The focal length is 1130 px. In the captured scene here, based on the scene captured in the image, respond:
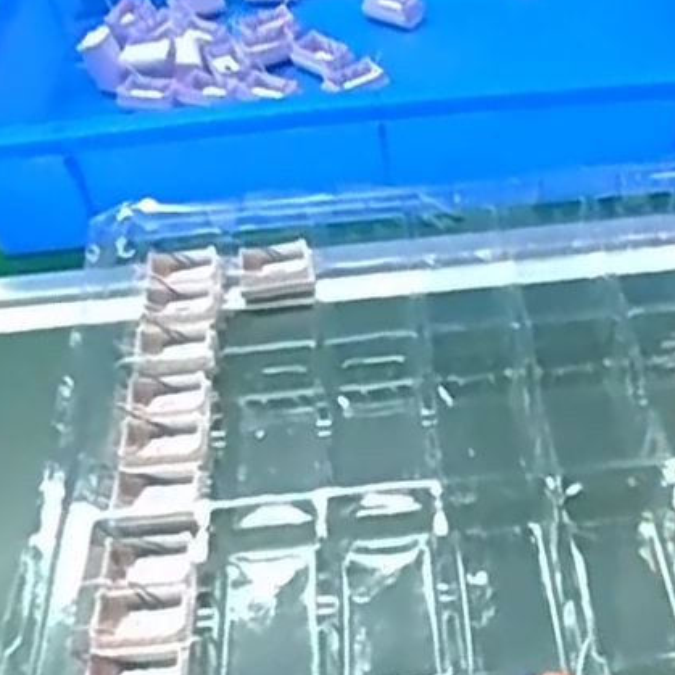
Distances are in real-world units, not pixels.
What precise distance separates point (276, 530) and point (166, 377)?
8.6 centimetres

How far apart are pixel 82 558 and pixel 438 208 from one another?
0.235 m

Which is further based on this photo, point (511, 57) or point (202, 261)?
point (511, 57)

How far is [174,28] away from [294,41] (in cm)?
8.0

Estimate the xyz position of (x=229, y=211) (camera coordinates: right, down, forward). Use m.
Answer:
(-0.052, -0.061, 0.548)

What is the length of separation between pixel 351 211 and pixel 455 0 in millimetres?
264

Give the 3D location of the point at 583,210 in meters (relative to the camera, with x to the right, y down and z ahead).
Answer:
(0.118, -0.061, 0.530)

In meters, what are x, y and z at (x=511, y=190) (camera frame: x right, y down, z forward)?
(0.083, -0.070, 0.532)

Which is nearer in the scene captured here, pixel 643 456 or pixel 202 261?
pixel 643 456

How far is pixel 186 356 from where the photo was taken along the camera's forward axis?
0.483 metres

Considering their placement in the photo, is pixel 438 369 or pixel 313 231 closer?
pixel 438 369

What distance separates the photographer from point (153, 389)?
0.476m

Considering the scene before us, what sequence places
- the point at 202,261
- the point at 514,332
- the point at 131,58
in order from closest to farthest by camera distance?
1. the point at 514,332
2. the point at 202,261
3. the point at 131,58

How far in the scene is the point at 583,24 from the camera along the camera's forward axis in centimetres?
72.8

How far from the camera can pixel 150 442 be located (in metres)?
0.455

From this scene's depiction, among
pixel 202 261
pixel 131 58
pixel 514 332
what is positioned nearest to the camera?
pixel 514 332

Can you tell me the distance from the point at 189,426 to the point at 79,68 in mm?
331

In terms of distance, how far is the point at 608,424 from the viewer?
47.6 centimetres

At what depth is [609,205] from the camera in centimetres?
53.0

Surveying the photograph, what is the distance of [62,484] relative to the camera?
17.43 inches

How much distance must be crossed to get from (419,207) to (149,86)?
0.219 m

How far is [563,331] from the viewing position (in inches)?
18.53

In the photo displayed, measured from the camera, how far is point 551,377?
0.476m
